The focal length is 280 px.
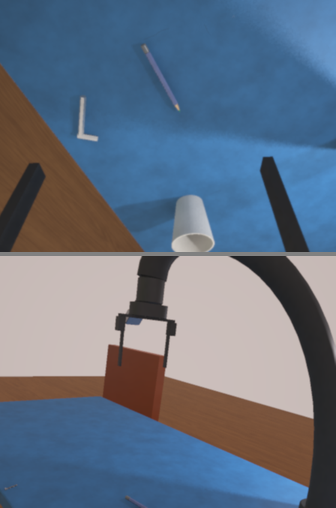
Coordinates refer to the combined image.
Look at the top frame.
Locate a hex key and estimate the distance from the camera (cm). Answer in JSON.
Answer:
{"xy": [82, 120], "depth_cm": 46.4}

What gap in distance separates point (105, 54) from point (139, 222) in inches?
16.41

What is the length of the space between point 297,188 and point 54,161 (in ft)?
3.876

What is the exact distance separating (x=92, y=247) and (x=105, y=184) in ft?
5.205

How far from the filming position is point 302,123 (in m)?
0.481

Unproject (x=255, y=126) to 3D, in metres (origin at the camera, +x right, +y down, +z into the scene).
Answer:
(0.156, 0.001, 0.484)

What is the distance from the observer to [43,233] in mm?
1806

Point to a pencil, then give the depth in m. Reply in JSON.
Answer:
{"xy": [159, 75], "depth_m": 0.414}

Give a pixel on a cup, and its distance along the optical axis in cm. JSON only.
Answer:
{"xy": [191, 223], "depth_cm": 53.3}

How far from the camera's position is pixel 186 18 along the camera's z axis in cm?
37.1

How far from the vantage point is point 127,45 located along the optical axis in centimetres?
39.4

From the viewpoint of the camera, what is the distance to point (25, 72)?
1.375 ft

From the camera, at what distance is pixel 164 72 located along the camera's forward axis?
1.376 feet

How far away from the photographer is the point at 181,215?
1.834 feet

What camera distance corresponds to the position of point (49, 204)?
5.339ft

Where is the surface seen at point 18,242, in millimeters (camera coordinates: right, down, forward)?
(-970, 764, 1871)
